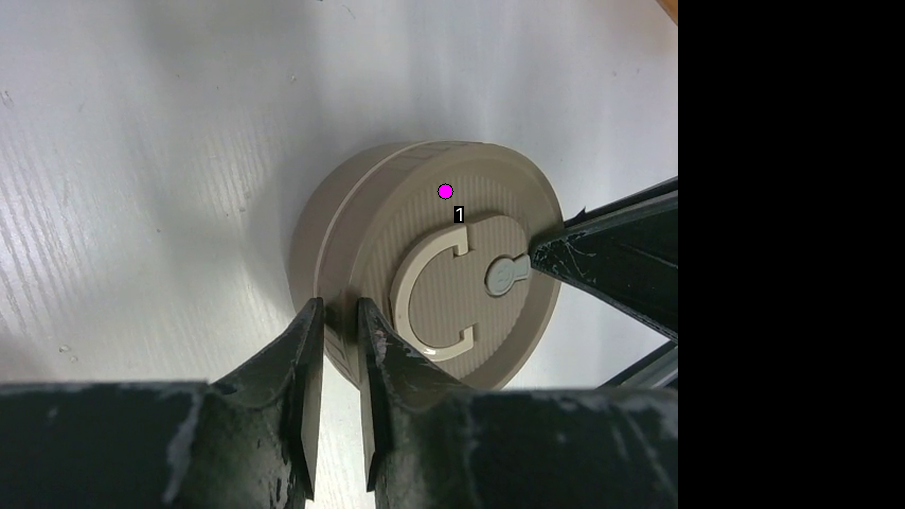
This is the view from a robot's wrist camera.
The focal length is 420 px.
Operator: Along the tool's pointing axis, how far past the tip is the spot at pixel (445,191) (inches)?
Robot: 1.3in along the approach axis.
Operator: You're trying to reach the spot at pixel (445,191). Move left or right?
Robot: Looks like right.
